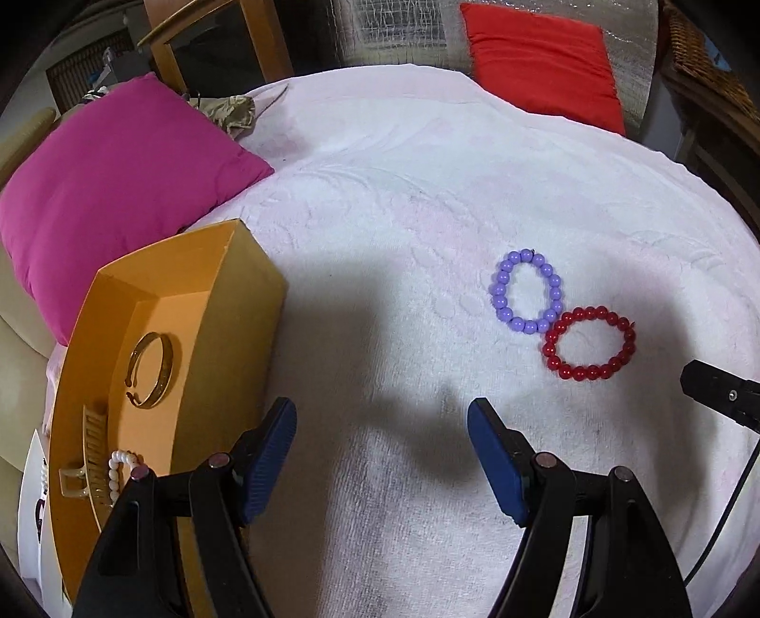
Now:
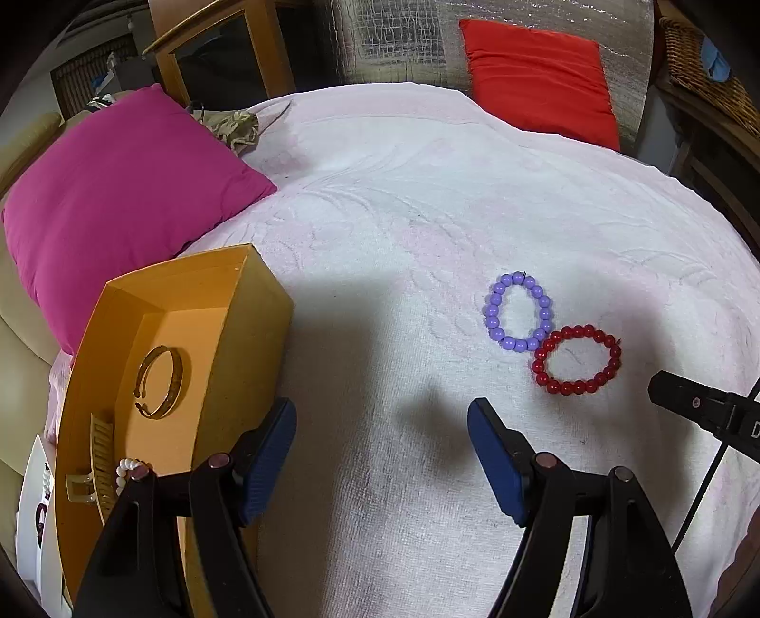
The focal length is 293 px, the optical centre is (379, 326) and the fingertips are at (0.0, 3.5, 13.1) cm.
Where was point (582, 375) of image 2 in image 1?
[595, 360]
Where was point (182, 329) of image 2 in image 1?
[171, 314]
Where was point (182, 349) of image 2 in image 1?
[172, 335]
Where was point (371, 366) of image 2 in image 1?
[369, 348]
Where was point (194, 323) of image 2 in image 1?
[184, 307]
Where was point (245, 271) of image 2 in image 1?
[232, 247]
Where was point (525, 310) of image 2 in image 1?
[534, 290]
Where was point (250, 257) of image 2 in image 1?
[237, 232]
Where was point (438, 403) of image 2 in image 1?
[441, 388]
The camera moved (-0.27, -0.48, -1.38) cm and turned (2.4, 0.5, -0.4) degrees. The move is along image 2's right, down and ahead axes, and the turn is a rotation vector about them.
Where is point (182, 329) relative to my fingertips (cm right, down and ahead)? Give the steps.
In image 1: (171, 314)
Lens distortion: too large to triangulate
Estimated depth ~ 21.2 cm
Right of the camera ~ -17.0 cm
Down from the camera ~ 0.2 cm
Offset = (right, down, depth) - fingertips = (-17.0, 0.2, 21.2) - (0.0, 3.5, 13.1) = (-17.0, -3.3, 8.1) cm
Is that point where the fingertips would close? no
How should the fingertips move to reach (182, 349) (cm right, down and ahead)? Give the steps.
In image 1: (172, 335)
Lens distortion: too large to triangulate
Estimated depth ~ 20.0 cm
Right of the camera ~ -16.2 cm
Down from the camera ~ 1.9 cm
Offset = (right, down, depth) - fingertips = (-16.2, 1.9, 20.0) - (0.0, 3.5, 13.1) = (-16.2, -1.6, 6.9) cm
Is that point where the fingertips would close? no
